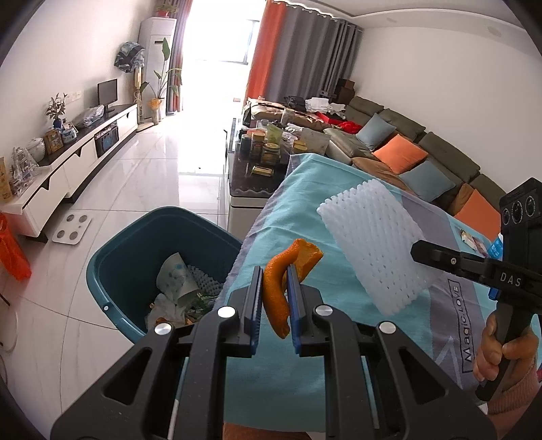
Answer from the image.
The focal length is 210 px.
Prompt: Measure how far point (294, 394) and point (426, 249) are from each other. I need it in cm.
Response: 15.0

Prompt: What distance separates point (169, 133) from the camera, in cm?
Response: 223.1

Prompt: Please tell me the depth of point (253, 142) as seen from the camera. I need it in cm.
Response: 102.5

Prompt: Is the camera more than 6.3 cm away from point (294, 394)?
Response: yes

